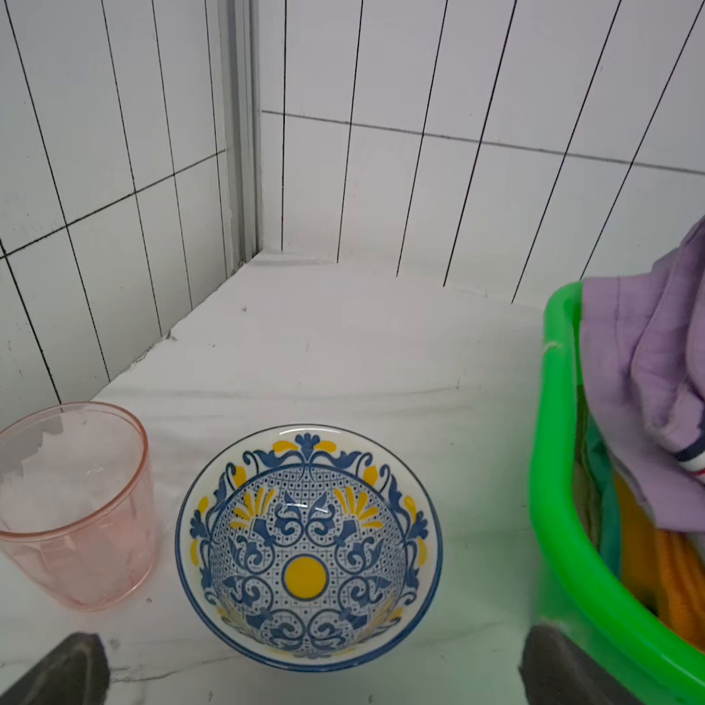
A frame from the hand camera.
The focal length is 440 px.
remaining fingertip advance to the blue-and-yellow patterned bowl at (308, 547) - 11.5 cm
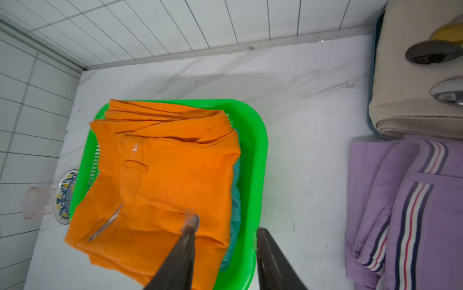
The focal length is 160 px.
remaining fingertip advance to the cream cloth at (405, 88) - 18.1 cm
